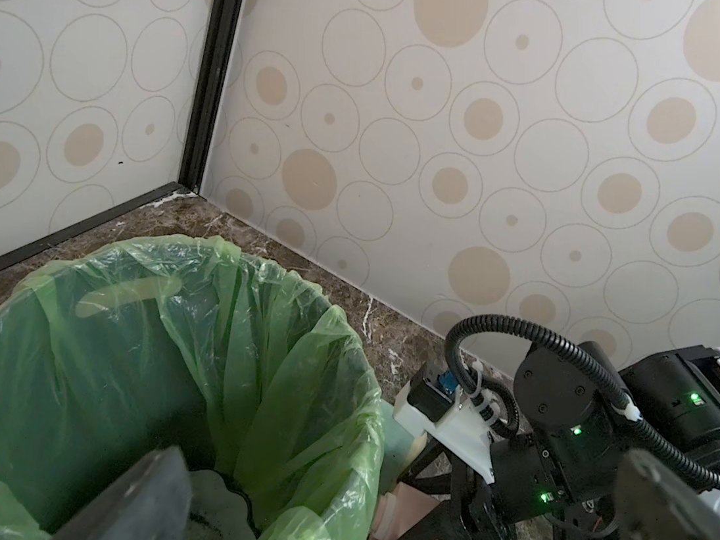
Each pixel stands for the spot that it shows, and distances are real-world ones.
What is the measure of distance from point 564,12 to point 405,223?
37.8 centimetres

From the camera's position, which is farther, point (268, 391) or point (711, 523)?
point (268, 391)

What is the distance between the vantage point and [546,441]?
11.52 inches

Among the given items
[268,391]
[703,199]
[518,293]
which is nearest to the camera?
[268,391]

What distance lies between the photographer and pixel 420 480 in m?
0.442

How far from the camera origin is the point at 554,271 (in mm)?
694

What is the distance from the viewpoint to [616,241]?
2.095 ft

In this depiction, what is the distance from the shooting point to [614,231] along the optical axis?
24.93 inches

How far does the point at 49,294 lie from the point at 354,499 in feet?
0.619

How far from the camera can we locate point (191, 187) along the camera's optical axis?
2.750 feet

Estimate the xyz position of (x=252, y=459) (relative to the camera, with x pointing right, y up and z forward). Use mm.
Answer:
(-83, -139, 378)

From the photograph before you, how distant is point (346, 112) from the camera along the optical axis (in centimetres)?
70.3

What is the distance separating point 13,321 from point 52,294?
0.91 inches

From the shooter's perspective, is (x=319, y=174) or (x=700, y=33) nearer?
(x=700, y=33)

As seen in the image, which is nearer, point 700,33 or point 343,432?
point 343,432

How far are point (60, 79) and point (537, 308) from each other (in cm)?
73.5

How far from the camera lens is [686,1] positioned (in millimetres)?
481

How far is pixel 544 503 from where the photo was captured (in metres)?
0.327

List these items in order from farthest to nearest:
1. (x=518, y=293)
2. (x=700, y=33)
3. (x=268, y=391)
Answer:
(x=518, y=293)
(x=700, y=33)
(x=268, y=391)

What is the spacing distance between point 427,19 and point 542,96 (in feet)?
0.637

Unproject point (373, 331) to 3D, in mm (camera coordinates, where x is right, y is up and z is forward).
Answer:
(24, -85, 699)

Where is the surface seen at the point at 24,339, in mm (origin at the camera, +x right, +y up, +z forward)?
(-170, -31, 246)

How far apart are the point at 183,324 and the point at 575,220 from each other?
0.565 metres
